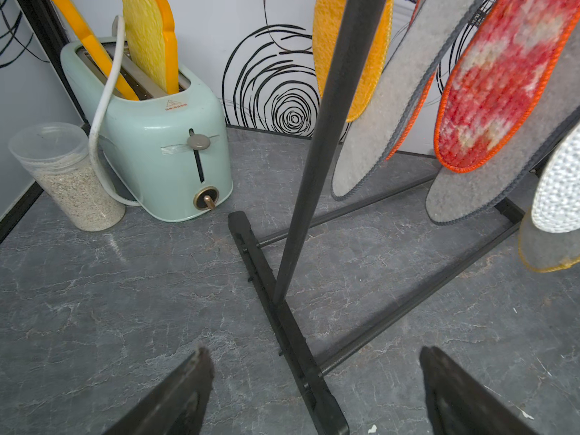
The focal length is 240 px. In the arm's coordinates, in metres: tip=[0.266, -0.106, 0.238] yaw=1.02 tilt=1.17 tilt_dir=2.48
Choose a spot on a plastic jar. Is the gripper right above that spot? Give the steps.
Plastic jar: at (48, 147)
Going straight down, the gripper lands at: (264, 406)
Error right in the picture ~ -0.273 m
Error up in the picture ~ 0.210 m
Picture right, in the arm's axes = (cos(yaw), sin(yaw)) = (cos(1.02), sin(1.02)) = (0.523, 0.852)
Picture up, in the arm's axes = (-sin(yaw), cos(yaw)) = (-0.852, 0.523)
Move = error right * picture right + error up * picture up = -0.273 * (0.523, 0.852) + 0.210 * (-0.852, 0.523) = (-0.322, -0.123) m
Target = tip + move = (0.266, -0.106) + (-0.322, -0.123) = (-0.056, -0.229) m
Distance to move = sqrt((-0.322)**2 + (-0.123)**2) = 0.345 m
Lined up (within 0.02 m)? 0.345 >= 0.02, so no
